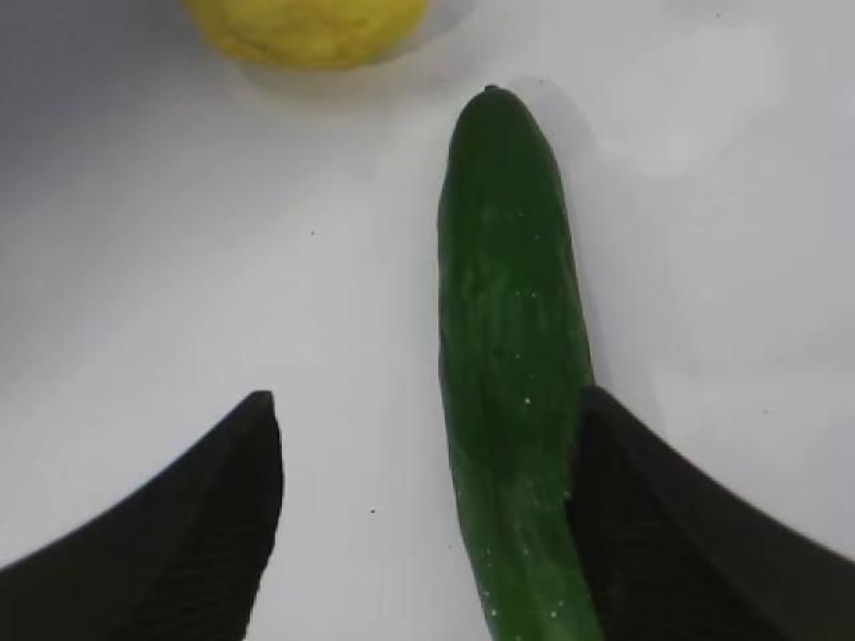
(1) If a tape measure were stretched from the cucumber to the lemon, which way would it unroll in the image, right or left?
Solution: left
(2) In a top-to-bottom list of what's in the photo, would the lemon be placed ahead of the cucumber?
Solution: yes
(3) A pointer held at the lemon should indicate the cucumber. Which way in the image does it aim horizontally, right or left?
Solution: right
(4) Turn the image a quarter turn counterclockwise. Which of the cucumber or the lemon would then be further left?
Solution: the lemon
